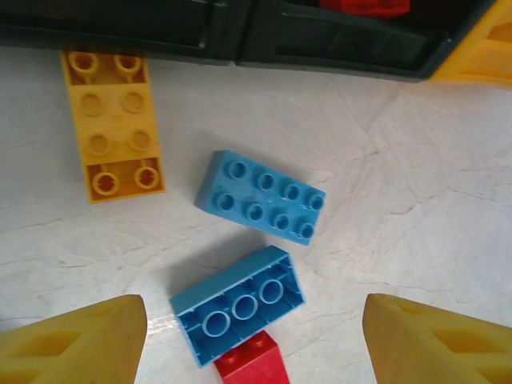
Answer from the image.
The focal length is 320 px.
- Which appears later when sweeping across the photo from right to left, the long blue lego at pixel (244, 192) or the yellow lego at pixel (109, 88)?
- the yellow lego
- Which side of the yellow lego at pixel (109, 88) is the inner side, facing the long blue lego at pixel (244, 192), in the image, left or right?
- right
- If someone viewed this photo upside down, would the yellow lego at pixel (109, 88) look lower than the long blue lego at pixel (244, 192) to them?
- yes
